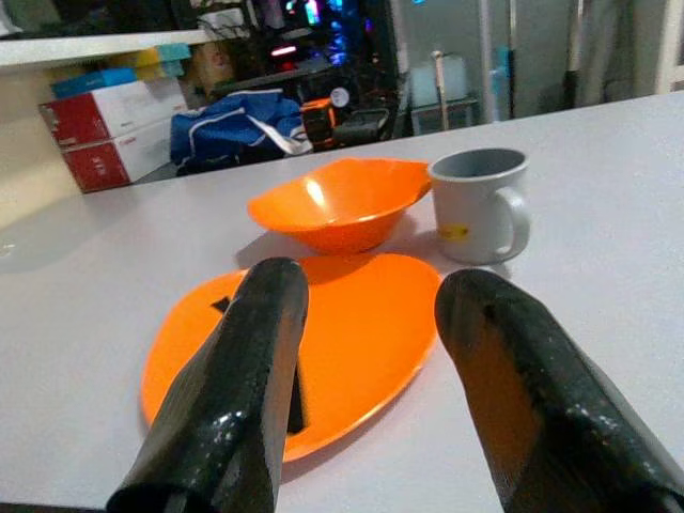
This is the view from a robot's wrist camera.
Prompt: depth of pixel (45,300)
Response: 48.6 centimeters.

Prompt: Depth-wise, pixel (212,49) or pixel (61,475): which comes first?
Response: Pixel (61,475).

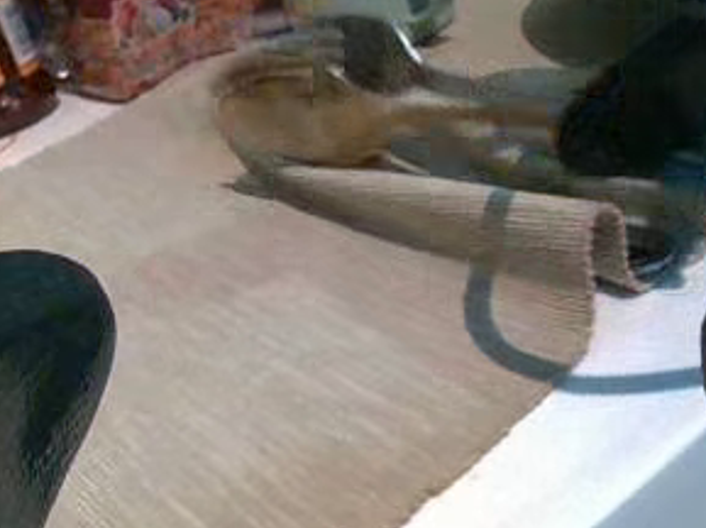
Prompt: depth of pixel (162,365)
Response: 26.6 centimeters.

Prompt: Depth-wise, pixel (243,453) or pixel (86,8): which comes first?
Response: Pixel (243,453).

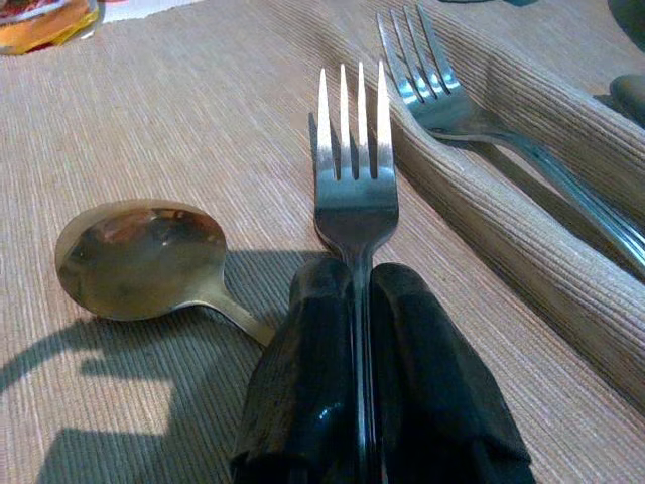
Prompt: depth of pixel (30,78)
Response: 19.1 centimeters.

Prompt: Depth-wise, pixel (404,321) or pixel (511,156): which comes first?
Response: Pixel (404,321).

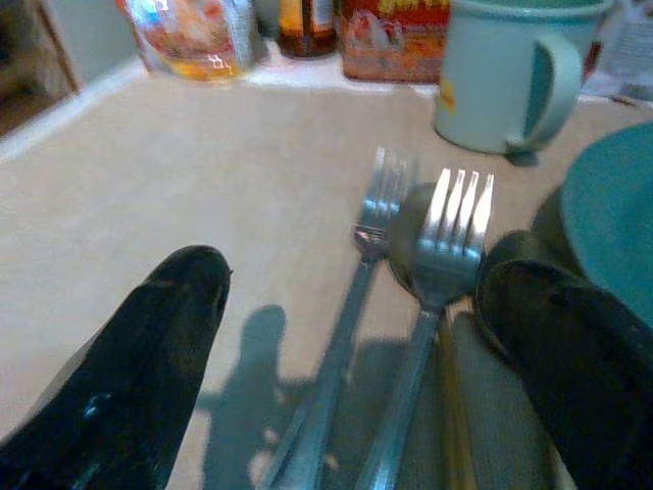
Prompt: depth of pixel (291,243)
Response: 19.8 centimeters.

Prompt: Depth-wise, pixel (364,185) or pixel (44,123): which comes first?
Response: Pixel (364,185).

